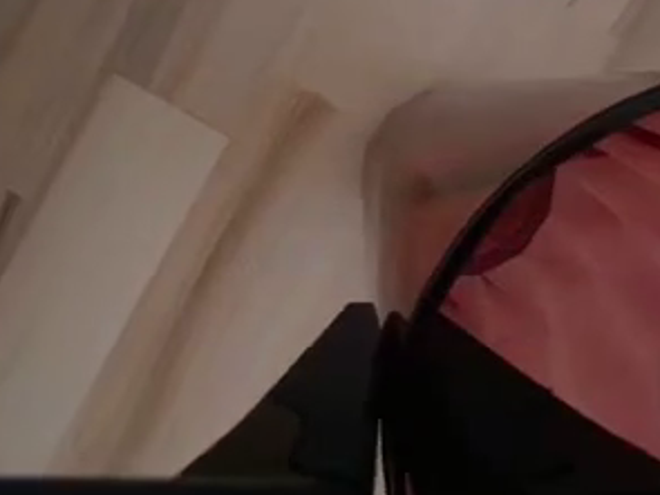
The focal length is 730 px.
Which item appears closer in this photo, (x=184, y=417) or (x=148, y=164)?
(x=148, y=164)

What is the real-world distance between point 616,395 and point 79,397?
187 mm

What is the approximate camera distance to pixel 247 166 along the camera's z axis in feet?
0.781

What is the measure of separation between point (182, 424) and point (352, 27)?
0.151 meters

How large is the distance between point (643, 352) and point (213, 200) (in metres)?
0.145

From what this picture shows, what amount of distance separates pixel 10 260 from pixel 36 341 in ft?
0.098

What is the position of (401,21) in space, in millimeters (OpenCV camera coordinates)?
(23, -72, 227)

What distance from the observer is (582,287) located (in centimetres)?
15.0

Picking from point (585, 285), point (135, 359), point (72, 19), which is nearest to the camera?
point (585, 285)

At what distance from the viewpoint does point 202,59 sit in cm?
22.7

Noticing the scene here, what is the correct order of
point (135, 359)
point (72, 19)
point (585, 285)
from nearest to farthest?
1. point (585, 285)
2. point (72, 19)
3. point (135, 359)

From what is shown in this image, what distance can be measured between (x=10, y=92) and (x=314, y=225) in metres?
0.106

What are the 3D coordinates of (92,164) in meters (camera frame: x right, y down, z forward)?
(-0.077, -0.027, 0.235)

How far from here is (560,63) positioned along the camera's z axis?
0.768ft

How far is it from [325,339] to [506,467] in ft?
0.110

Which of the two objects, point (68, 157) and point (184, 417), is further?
point (184, 417)

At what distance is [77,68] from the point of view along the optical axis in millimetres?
226

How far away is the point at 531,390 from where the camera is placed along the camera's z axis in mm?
76

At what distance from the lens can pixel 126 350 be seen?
0.833 feet

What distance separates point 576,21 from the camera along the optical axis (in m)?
0.231

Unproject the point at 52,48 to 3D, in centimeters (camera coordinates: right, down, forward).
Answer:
(-8.7, -6.2, 22.3)

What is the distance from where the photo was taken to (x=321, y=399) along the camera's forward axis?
74 millimetres

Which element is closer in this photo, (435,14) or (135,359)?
(435,14)
